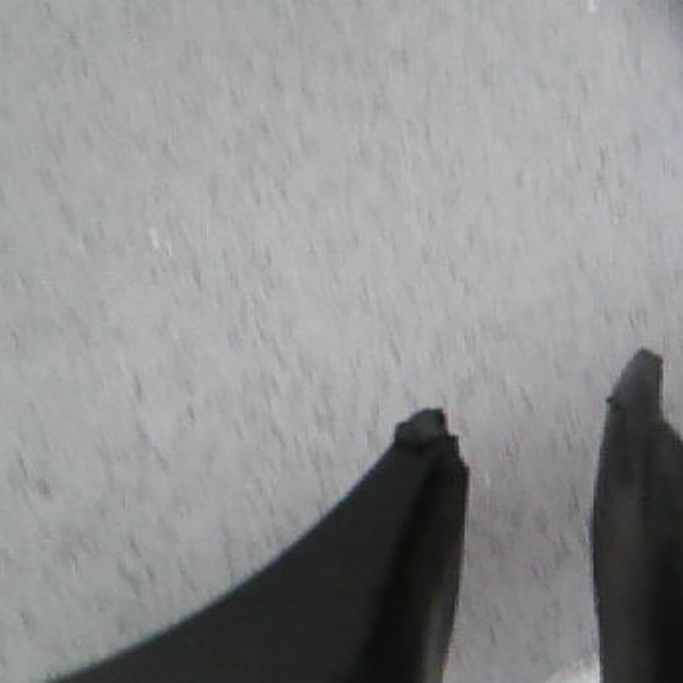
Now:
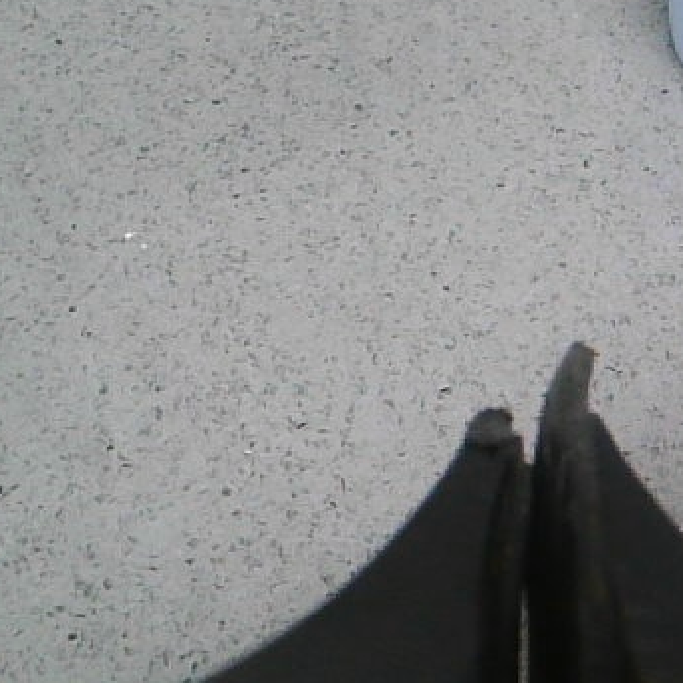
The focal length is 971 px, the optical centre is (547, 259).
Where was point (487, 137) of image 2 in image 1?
[504, 131]
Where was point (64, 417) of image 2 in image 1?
[100, 421]
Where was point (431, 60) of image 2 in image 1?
[447, 50]
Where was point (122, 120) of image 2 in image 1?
[142, 118]
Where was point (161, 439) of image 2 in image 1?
[194, 441]
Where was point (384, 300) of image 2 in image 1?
[405, 300]
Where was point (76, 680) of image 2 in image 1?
hidden
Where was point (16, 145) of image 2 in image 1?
[40, 146]
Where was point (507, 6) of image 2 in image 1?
out of view
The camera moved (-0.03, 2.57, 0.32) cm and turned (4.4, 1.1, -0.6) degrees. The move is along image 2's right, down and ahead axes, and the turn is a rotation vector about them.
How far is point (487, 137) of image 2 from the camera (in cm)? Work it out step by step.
In image 1: (504, 131)
Lens distortion: small
With the camera's turn undone = (504, 131) rotated by (-4.4, -1.1, 0.6) degrees = (487, 206)
Parallax in y = 206 - 137 = 69 px
Pixels from centre = 206 - 259 = -53 px
Depth = (focal length * move down - pixels from centre * move ahead) / parallax = (971 * 2.57 - (-53) * 0.32) / 69 = (2495.47 - (-16.96)) / 69 = 2512.43 / 69 = 36.4 cm
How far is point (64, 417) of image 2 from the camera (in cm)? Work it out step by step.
In image 1: (100, 421)
Lens distortion: small
With the camera's turn undone = (100, 421) rotated by (-4.4, -1.1, 0.6) degrees = (68, 496)
Parallax in y = 496 - 417 = 79 px
Pixels from centre = 496 - 259 = 237 px
Depth = (focal length * move down - pixels from centre * move ahead) / parallax = (971 * 2.57 - 237 * 0.32) / 79 = (2495.47 - 75.84) / 79 = 2419.63 / 79 = 30.6 cm
